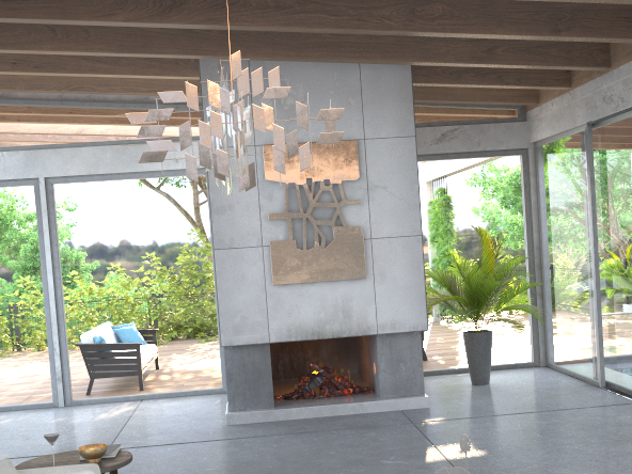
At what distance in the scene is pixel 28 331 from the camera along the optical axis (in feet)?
36.5

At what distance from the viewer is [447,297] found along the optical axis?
33.6ft

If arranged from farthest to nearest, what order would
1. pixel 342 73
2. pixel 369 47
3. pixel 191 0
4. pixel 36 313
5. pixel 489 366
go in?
pixel 36 313, pixel 489 366, pixel 342 73, pixel 369 47, pixel 191 0

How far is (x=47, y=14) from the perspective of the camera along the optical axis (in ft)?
24.0

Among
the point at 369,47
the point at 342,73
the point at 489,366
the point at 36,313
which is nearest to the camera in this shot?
the point at 369,47

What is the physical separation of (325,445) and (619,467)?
2.49 metres

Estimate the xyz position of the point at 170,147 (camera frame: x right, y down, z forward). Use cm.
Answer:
(-56, -34, 367)

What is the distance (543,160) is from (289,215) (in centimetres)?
364

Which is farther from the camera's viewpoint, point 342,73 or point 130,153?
point 130,153

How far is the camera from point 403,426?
8.45 m

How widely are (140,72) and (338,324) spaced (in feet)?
10.5

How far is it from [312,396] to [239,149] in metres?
6.29

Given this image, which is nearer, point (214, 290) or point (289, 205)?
point (289, 205)

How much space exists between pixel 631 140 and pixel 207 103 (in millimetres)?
4012

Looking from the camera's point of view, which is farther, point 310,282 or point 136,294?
point 136,294

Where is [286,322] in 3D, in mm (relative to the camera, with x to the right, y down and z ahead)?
(-285, 839, 9199)

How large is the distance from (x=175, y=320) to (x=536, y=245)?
4460mm

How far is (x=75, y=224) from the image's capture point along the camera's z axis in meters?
11.2

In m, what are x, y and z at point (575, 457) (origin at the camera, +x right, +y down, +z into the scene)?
(1.92, 1.62, 6.83)

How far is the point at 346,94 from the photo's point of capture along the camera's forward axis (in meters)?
9.27

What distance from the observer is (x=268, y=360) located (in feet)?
30.6

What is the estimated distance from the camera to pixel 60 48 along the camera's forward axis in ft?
27.8

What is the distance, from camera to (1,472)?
5.21 meters
